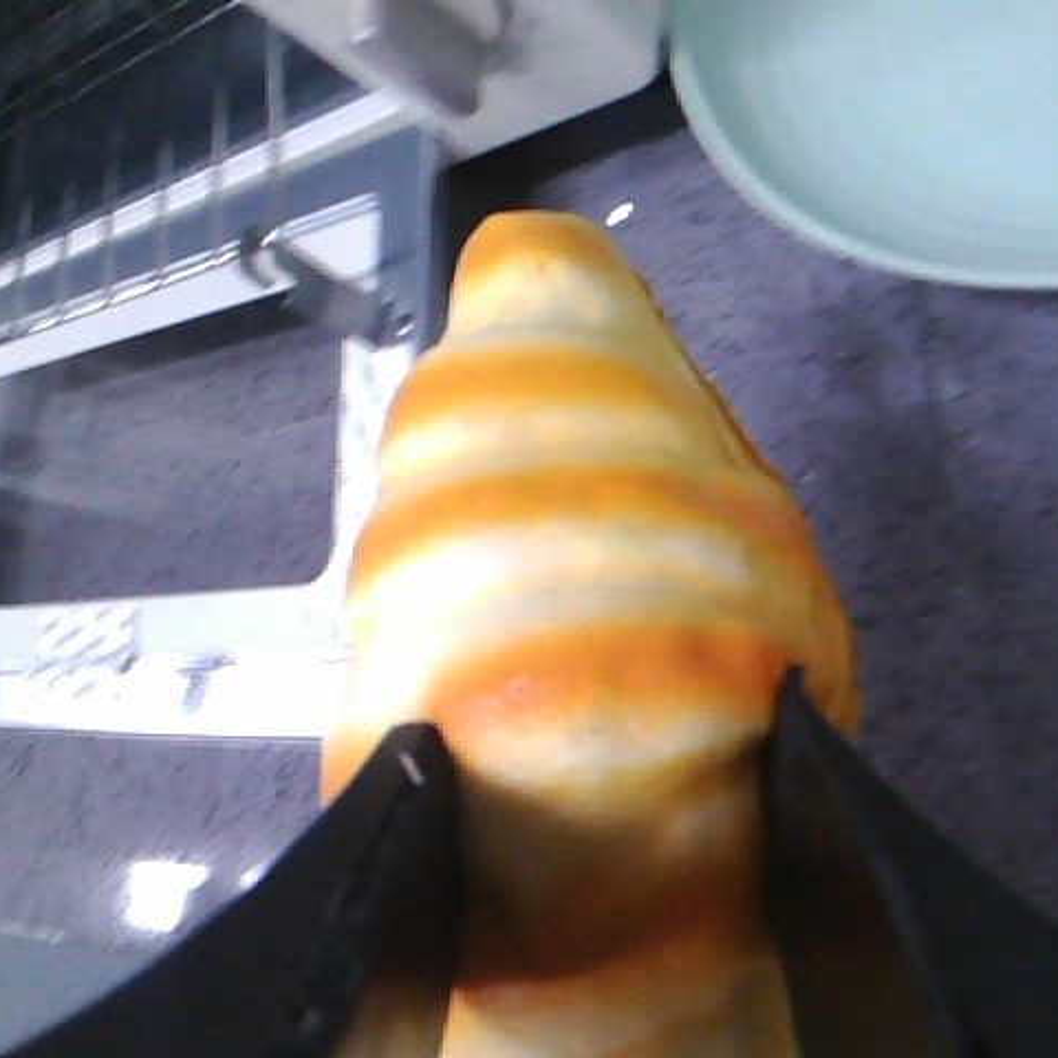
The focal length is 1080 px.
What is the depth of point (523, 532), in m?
0.109
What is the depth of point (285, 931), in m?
0.076
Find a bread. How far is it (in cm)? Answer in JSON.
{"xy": [589, 589], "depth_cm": 10.6}
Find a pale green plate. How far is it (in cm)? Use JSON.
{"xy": [957, 142], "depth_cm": 23.8}
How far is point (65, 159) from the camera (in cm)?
42.7
